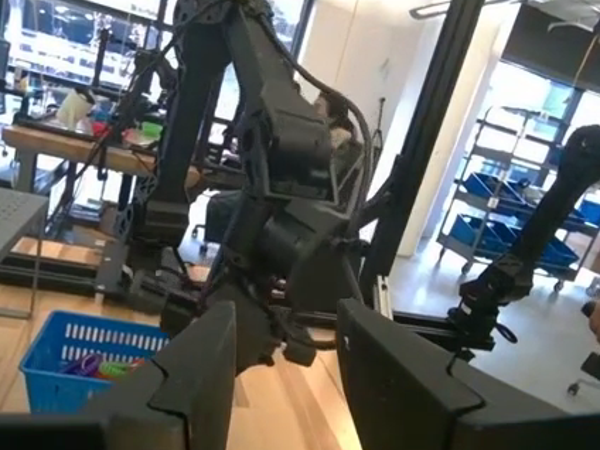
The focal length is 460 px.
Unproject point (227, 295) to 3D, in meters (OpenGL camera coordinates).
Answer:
(-0.062, -0.059, -0.379)

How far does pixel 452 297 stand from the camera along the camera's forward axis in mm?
3815

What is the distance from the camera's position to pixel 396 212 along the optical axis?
72.5cm

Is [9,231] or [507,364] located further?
[507,364]

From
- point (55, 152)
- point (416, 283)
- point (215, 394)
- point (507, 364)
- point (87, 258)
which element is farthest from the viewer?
point (416, 283)

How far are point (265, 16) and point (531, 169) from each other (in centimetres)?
467.5

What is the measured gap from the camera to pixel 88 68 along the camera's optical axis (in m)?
3.471

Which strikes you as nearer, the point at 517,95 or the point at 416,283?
the point at 416,283

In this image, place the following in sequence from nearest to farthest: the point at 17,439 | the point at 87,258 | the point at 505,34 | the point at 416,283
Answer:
the point at 17,439 < the point at 87,258 < the point at 416,283 < the point at 505,34

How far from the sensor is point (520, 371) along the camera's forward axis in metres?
3.031

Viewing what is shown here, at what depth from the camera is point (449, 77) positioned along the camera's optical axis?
0.688 meters

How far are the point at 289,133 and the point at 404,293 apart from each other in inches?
132.14

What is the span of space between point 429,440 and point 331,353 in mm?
636

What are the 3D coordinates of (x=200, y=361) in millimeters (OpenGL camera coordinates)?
(-16, -22, -71)

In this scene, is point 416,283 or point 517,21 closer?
point 416,283

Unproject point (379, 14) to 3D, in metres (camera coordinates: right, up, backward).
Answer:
(0.702, 1.880, -4.255)

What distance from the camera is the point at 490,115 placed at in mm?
4627

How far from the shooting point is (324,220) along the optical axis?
1.096ft

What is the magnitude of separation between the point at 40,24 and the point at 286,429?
3.950 metres

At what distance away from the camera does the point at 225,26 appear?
0.473 m

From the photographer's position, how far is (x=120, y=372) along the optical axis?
428 millimetres

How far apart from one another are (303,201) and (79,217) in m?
2.584
